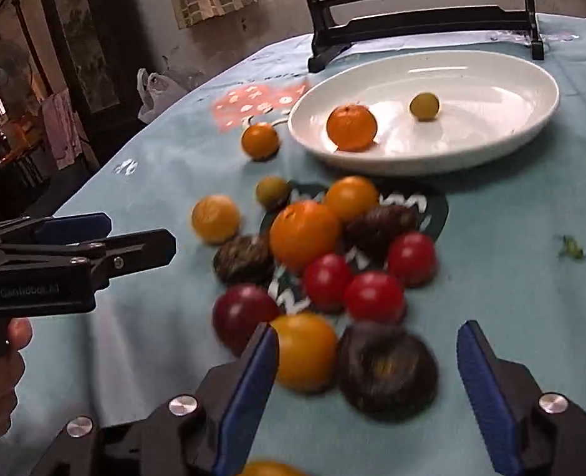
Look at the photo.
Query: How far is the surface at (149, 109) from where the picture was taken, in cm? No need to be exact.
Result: 131 cm.
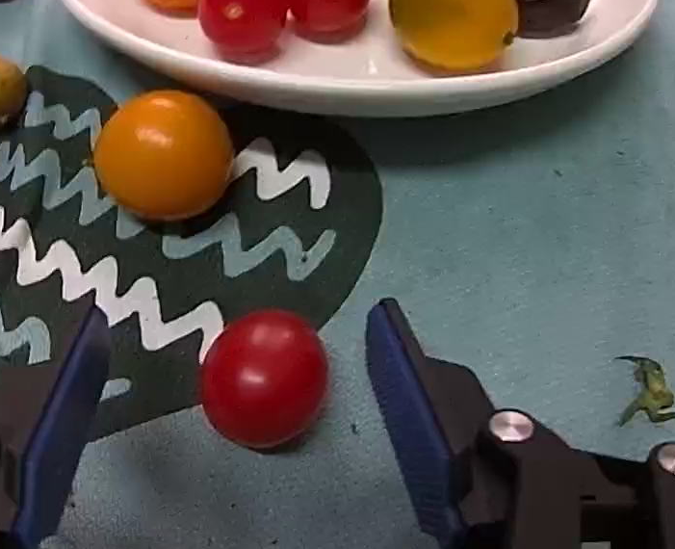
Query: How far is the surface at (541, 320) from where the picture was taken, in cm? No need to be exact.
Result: 15 cm.
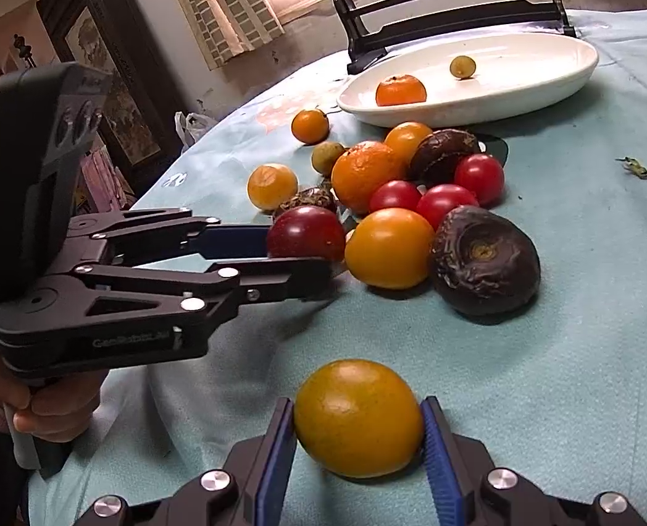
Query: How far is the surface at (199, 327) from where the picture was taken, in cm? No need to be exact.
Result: 11 cm.
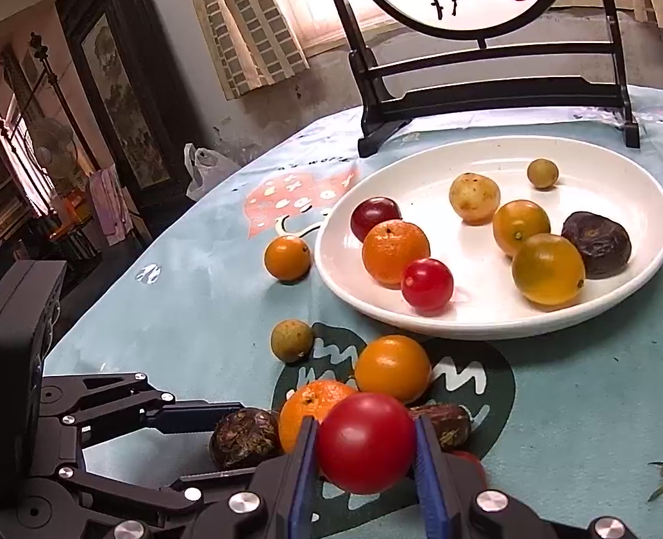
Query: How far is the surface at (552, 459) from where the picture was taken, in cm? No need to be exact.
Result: 13 cm.
